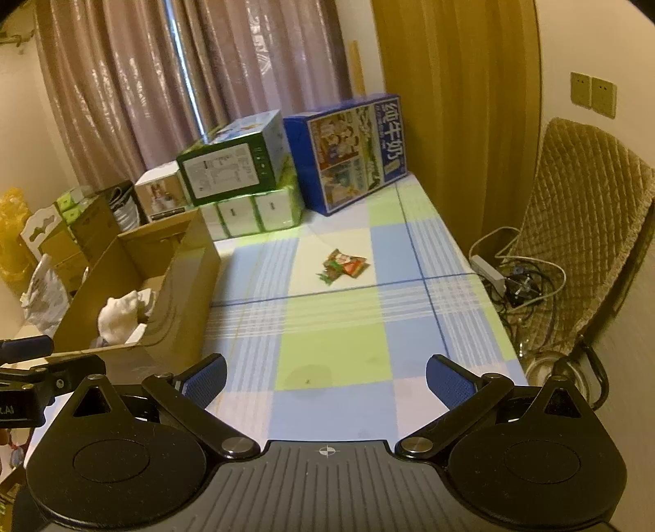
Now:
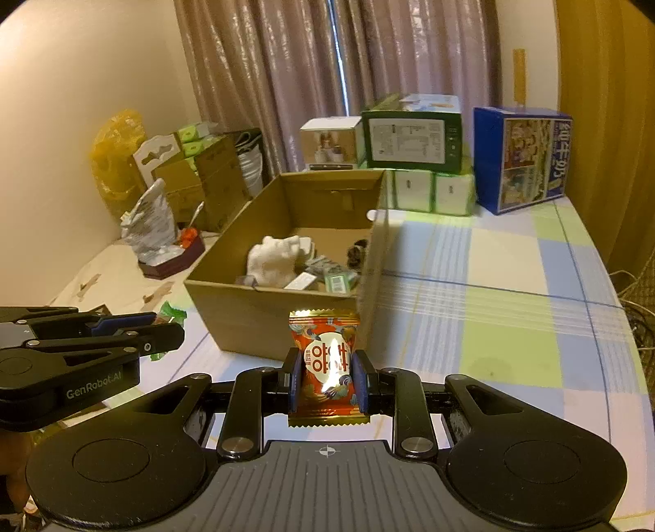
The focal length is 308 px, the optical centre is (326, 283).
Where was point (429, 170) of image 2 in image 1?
[247, 193]
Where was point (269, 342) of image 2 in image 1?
hidden
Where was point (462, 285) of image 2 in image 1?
[283, 299]
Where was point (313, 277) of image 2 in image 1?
[146, 326]
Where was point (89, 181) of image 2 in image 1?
out of view
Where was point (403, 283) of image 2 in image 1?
[229, 311]
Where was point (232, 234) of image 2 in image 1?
[80, 303]
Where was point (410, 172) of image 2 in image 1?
[230, 200]
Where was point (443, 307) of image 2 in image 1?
[262, 326]
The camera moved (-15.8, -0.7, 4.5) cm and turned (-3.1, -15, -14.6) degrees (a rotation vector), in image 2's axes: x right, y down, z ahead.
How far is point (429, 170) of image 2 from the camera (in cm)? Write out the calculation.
Match in image 1: (247, 193)
Lens distortion: too large to triangulate
Estimated depth ≈ 57.2 cm
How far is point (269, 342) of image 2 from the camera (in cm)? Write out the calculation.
Match in image 1: hidden, so can't triangulate
Estimated depth ≈ 37.3 cm
